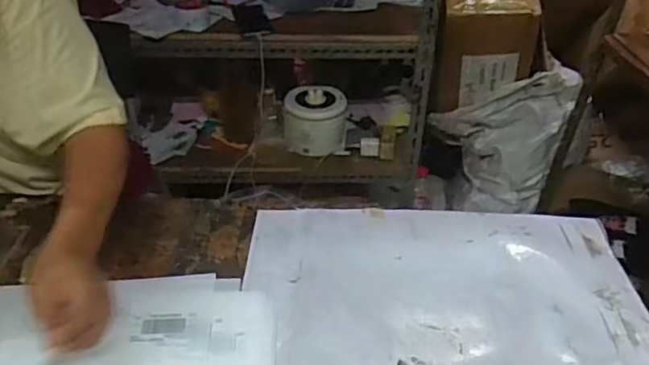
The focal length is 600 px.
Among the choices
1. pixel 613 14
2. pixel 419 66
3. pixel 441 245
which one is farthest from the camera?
pixel 613 14

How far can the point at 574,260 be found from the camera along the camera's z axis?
76.0cm

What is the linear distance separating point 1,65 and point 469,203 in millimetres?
1589

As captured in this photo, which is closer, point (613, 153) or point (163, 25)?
point (163, 25)

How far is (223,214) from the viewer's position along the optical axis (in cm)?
85.2

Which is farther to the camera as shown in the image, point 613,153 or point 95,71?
point 613,153

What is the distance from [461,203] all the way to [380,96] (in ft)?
1.545

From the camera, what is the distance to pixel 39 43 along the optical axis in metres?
0.762

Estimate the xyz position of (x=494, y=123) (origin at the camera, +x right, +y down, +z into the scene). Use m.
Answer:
(0.530, -0.184, 1.877)

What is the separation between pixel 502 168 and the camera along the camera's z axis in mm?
1898

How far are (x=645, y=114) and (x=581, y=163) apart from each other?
0.863ft

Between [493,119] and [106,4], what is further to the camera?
[493,119]

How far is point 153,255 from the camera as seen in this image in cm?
78.2

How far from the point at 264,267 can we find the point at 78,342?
25.3 cm

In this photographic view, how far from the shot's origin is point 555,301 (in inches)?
27.68

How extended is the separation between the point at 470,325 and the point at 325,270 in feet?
0.602

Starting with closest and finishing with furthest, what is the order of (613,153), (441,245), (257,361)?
(257,361), (441,245), (613,153)

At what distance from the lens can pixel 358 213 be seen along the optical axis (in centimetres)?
84.4

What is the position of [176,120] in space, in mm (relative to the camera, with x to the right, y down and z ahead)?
(-450, -190, 1840)

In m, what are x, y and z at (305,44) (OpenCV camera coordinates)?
(-0.046, -0.338, 1.478)

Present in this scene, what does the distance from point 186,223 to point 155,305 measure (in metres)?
0.162

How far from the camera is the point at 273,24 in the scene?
1.486m

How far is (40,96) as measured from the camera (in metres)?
0.782
